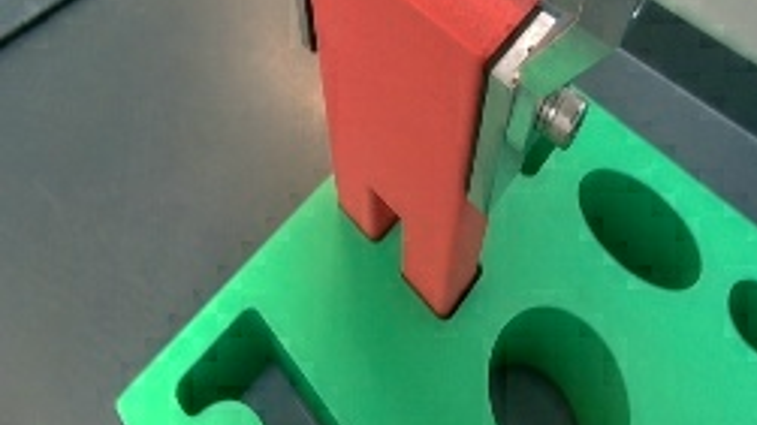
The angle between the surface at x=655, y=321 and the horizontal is 0°.
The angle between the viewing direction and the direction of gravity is 33°.
